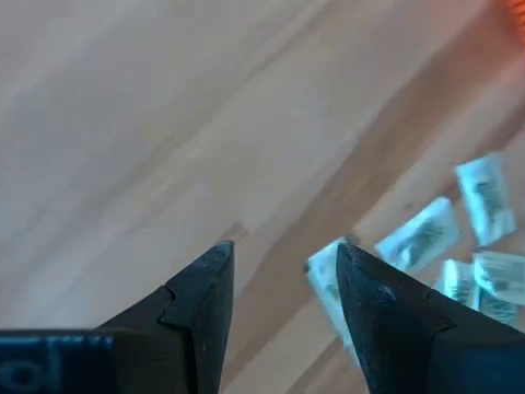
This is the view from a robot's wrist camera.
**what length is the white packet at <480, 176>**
6.0 centimeters

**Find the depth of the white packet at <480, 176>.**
24.9 centimeters

